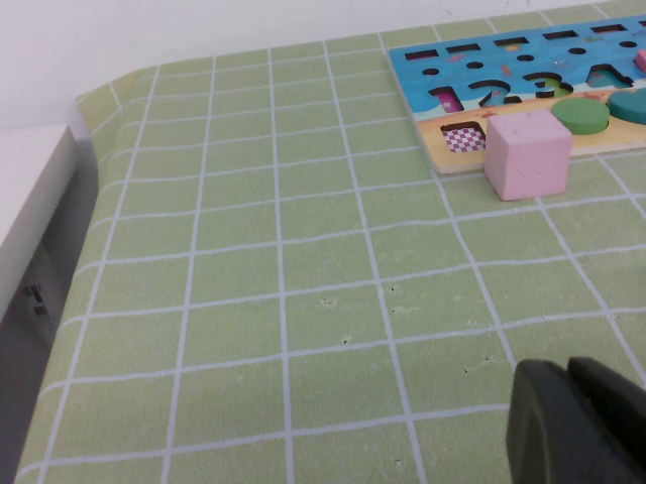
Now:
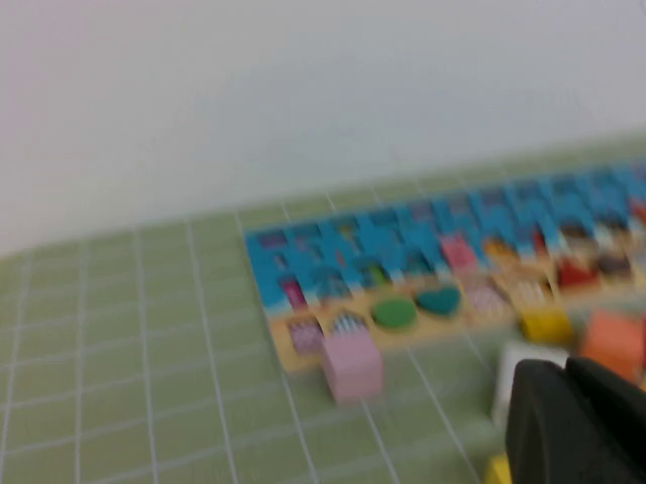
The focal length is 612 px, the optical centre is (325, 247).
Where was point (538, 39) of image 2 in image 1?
out of view
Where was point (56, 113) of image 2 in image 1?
out of view
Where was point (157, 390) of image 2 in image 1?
[287, 179]
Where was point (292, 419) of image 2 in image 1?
[444, 211]
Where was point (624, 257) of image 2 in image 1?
out of view
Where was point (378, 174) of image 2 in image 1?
[550, 1]
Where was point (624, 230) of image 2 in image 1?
out of view
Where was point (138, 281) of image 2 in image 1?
[269, 90]
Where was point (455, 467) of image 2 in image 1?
out of view
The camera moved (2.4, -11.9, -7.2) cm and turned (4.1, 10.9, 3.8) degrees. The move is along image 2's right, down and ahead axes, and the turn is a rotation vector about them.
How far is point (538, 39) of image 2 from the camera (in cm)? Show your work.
Match in image 1: out of view, so can't triangulate
Depth by eye ≈ 68.4 cm
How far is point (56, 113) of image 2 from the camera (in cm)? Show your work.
Match in image 1: out of view, so can't triangulate
Depth by eye ≈ 56.6 cm
